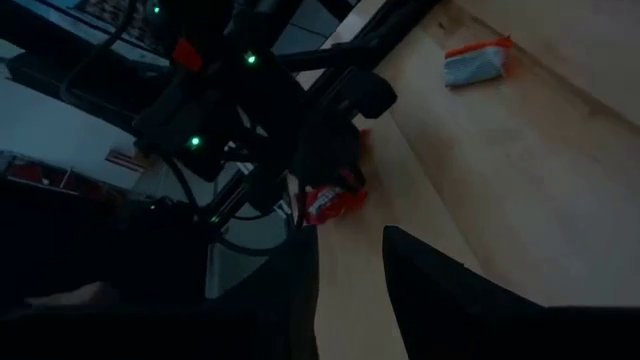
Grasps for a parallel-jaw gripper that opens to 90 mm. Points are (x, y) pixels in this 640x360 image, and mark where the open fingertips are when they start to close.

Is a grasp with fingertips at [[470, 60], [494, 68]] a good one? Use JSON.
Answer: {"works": false, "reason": "too_narrow"}

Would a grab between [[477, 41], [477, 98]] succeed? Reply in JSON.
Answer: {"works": true}

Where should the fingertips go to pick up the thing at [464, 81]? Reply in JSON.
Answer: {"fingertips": [[476, 100], [478, 40]]}

